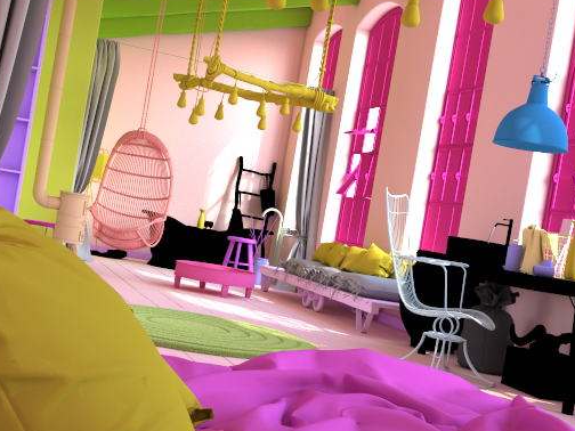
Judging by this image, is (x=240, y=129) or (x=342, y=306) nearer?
(x=342, y=306)

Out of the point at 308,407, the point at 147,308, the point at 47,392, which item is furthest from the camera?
the point at 147,308

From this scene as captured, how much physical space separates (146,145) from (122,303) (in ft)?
31.0

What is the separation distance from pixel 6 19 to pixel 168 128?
33.9ft

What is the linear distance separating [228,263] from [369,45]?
11.4 feet

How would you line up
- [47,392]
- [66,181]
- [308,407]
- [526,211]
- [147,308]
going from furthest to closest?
[66,181]
[526,211]
[147,308]
[308,407]
[47,392]

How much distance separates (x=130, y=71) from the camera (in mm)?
14591

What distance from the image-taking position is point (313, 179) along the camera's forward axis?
13.4 m

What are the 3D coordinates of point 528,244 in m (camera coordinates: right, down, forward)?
(1.74, 0.21, 7.40)

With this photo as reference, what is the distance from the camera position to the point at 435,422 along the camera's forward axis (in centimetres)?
285

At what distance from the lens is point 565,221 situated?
8205mm

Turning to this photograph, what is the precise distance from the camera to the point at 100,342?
1541mm

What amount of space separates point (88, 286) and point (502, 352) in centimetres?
642

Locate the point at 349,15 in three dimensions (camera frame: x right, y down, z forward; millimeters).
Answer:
(820, -2655, 13522)

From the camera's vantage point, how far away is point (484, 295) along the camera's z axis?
25.7 feet

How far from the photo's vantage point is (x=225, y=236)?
1371cm

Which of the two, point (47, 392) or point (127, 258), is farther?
point (127, 258)

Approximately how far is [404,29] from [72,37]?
3.74 metres

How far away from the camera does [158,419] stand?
5.23ft

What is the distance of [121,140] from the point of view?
36.2ft

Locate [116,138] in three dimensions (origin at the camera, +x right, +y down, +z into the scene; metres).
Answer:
(-2.47, -1.11, 14.57)

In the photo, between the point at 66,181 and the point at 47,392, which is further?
the point at 66,181

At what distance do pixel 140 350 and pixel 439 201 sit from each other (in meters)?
9.00
